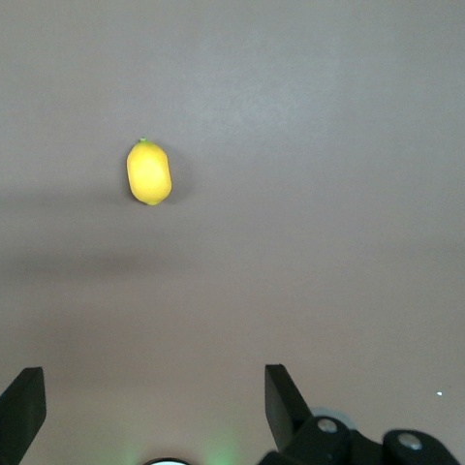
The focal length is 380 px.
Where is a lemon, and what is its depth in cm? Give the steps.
Location: (150, 173)
Edges: (142, 138), (154, 204)
Span in pixels = √((154 - 142)² + (204 - 138)²) = 67 px
Real span ≈ 9.2 cm
Depth = focal length · real span / span in pixels = 380 · 9.2 / 67 = 52.2 cm
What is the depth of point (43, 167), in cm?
55.4
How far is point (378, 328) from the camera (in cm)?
61.6
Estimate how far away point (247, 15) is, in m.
0.51
